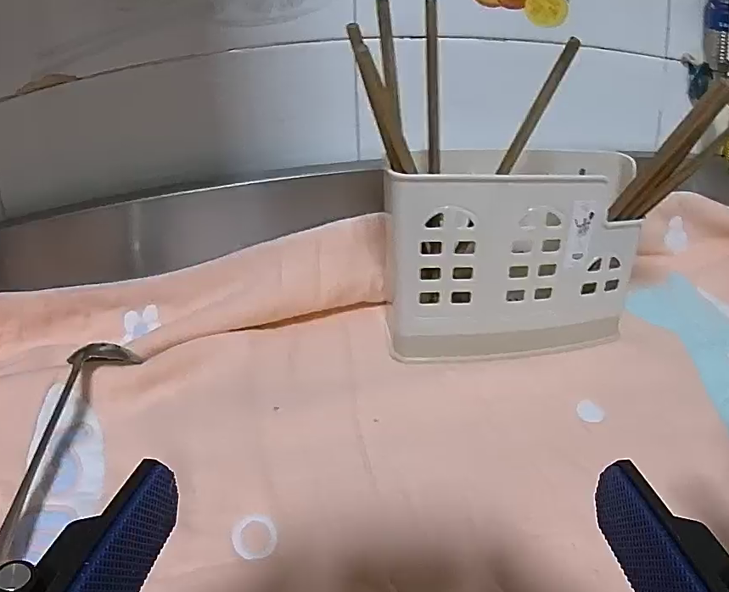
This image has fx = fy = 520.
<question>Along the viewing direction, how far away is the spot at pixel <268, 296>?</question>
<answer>41.0 cm</answer>
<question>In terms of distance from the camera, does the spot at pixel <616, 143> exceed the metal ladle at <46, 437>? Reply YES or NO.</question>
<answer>YES</answer>
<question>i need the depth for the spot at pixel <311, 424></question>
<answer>32.5 cm</answer>
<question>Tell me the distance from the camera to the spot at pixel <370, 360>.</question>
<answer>38.4 cm</answer>
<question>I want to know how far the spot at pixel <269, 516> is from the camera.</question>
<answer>26.5 cm</answer>
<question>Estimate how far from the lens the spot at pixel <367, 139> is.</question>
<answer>43.6 cm</answer>
